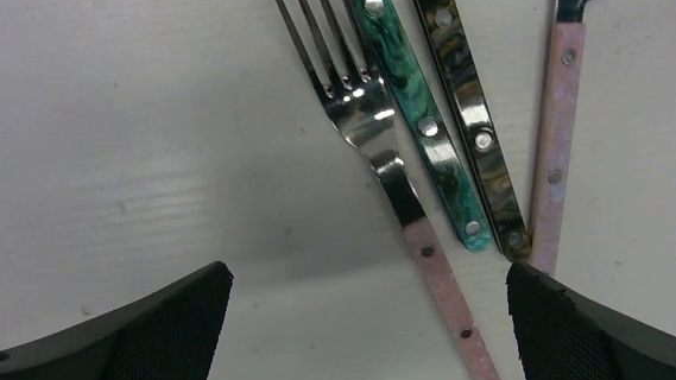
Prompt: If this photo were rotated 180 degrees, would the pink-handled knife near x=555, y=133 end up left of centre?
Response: yes

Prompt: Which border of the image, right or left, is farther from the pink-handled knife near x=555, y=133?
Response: left

